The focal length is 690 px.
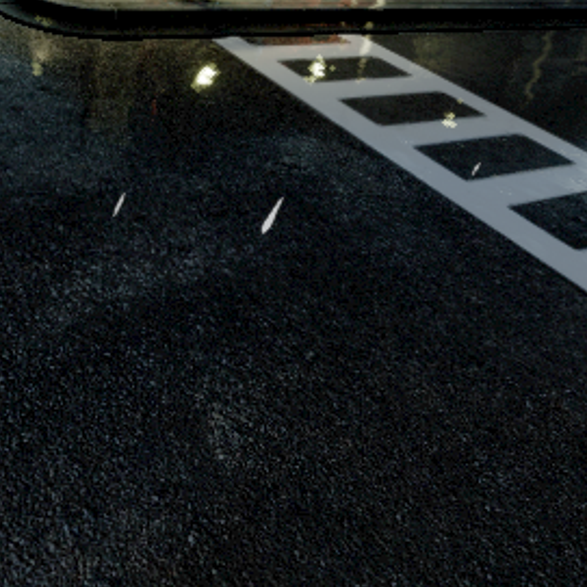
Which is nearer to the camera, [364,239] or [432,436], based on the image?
[432,436]

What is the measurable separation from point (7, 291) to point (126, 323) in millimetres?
881

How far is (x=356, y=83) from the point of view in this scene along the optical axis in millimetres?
9840

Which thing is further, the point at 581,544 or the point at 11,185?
the point at 11,185

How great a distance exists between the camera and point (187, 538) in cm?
341

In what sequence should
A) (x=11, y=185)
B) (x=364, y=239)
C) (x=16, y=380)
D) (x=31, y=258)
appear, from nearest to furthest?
(x=16, y=380)
(x=31, y=258)
(x=11, y=185)
(x=364, y=239)

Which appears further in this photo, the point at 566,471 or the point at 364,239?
the point at 364,239

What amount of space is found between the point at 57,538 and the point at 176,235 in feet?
9.87

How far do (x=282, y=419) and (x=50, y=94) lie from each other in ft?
16.8

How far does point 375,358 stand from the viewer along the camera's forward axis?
16.3 ft

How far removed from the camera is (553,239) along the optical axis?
714cm

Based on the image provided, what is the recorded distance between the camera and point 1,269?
15.6ft

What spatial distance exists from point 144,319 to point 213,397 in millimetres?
840

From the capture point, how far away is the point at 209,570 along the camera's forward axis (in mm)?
3296

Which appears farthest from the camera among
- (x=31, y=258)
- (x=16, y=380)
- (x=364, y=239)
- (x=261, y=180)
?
(x=261, y=180)

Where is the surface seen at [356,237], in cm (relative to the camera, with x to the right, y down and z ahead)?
(51, -49, 633)

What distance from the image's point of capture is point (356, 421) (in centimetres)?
442

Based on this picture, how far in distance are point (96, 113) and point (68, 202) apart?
1.98m

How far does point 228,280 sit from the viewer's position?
5.33 m

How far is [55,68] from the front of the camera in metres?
8.12

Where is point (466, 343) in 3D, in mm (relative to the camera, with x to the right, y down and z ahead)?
(1223, 376, 5389)

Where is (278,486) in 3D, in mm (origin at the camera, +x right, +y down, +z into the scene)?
(-104, 1068, 3834)

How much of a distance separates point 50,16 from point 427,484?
8.33 m
